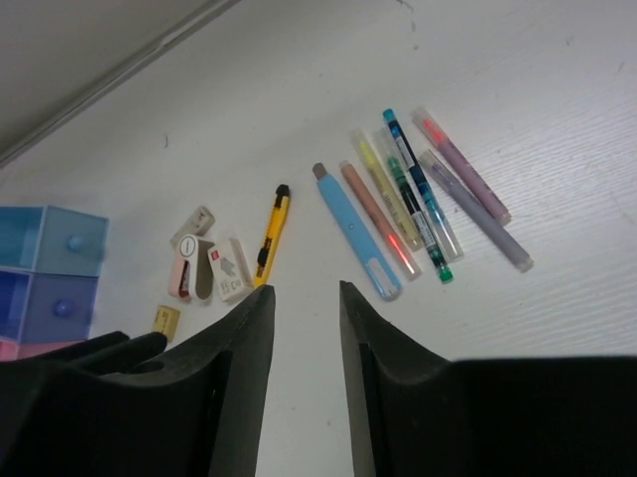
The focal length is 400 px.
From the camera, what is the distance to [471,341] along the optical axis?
29.0 cm

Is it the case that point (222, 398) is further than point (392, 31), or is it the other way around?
point (392, 31)

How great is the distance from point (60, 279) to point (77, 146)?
8.25 inches

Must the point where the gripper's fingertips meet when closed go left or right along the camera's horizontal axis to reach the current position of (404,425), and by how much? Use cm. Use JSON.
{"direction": "right", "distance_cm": 1.6}

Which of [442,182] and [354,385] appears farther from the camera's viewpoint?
[442,182]

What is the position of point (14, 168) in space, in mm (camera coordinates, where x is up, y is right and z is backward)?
(113, -472, -600)

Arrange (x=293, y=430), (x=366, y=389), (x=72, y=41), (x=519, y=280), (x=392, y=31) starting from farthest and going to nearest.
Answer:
(x=72, y=41) → (x=392, y=31) → (x=293, y=430) → (x=519, y=280) → (x=366, y=389)

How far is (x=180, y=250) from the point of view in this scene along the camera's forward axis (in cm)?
39.3

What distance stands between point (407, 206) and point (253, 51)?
0.255 metres

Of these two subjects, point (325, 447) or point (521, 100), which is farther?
point (325, 447)

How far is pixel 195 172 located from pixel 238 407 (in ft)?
1.268

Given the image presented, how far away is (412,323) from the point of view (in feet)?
1.018

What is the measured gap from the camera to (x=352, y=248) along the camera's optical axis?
1.120ft

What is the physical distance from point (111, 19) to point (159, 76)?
0.303 ft

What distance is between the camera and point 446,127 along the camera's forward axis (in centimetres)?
32.4

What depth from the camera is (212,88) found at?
445 millimetres

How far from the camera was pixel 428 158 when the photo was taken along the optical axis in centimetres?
31.9

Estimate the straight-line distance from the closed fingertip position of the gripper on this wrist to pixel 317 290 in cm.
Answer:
20.2

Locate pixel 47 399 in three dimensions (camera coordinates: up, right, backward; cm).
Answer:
(-1.3, -2.3, -3.3)

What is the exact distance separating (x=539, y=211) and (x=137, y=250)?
410mm

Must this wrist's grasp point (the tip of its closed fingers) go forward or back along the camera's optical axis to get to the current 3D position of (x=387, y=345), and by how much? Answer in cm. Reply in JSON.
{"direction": "back", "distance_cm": 6.4}

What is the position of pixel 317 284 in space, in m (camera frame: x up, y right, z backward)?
(-0.039, -0.003, -0.351)

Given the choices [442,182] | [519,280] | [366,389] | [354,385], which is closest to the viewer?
[366,389]

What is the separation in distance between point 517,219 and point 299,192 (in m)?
0.189

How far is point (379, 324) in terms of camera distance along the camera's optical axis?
0.100m

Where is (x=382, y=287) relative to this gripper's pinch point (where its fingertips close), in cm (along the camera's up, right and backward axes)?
(-1.8, 5.5, -16.6)

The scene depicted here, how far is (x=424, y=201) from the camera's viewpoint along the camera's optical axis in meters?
0.315
